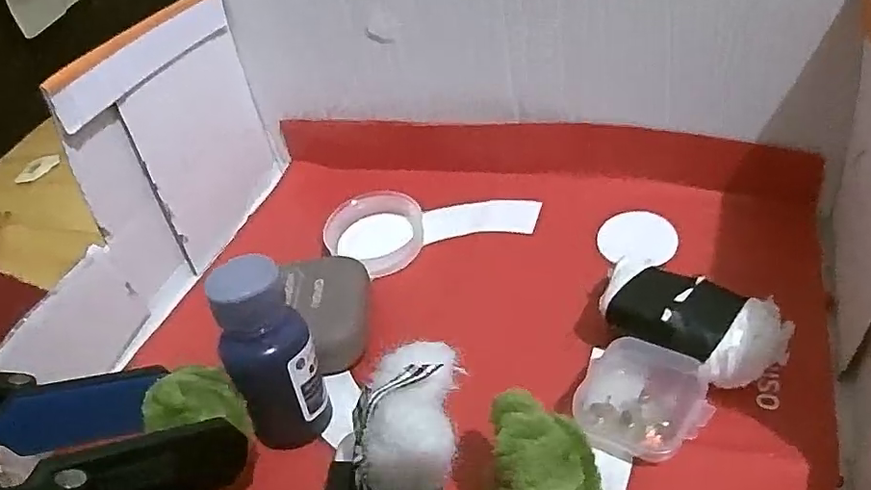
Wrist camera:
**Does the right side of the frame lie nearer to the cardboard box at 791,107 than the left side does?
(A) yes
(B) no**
A

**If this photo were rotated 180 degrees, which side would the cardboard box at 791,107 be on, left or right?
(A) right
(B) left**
B

